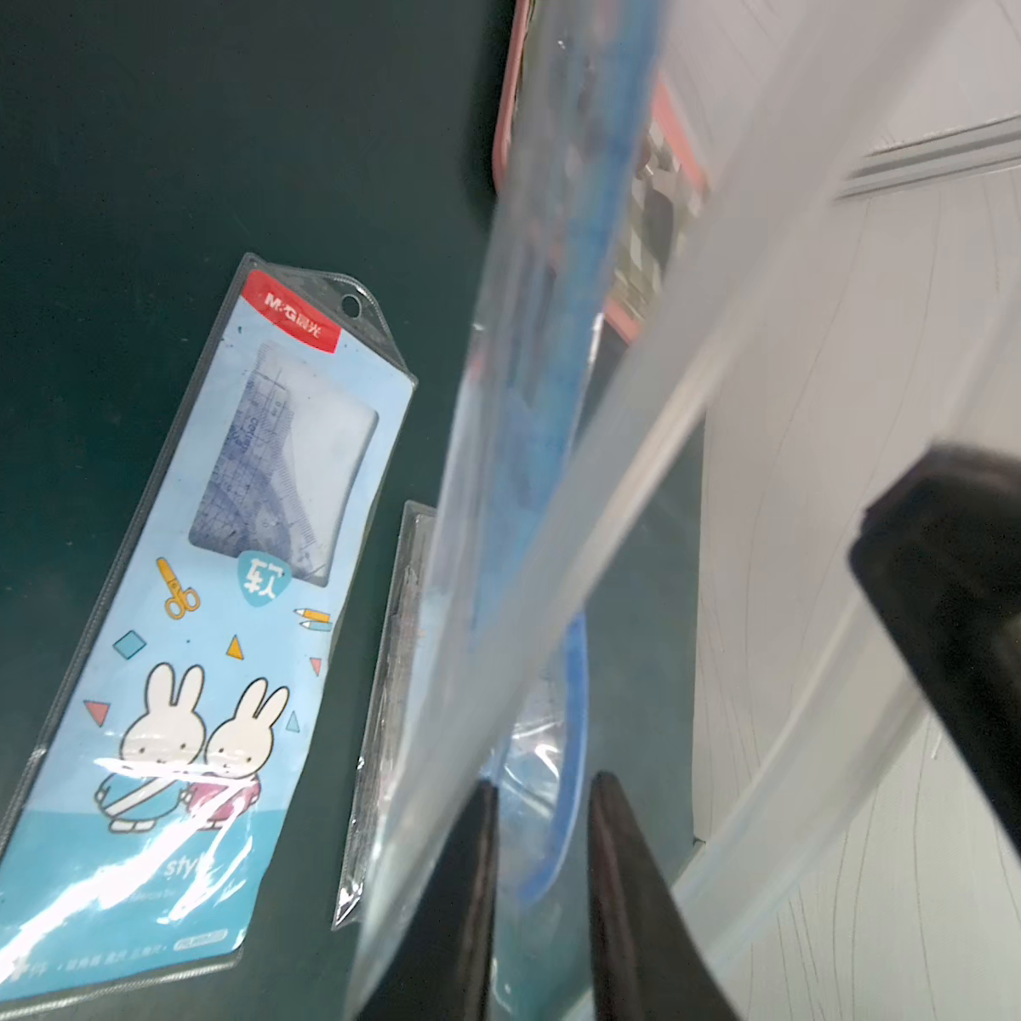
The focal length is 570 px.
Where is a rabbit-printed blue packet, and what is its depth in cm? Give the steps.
Pixel: (201, 638)
Edges: (97, 628), (317, 724)
Size in the image = √((317 - 97)² + (724 - 628)²) = 240 px
Actual size ≈ 8.0 cm
Depth = focal length · actual size / size in the image = 570 · 8.0 / 240 = 19.0 cm
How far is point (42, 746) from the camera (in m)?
0.16
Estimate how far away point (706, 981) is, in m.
0.06
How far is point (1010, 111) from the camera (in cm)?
54.6
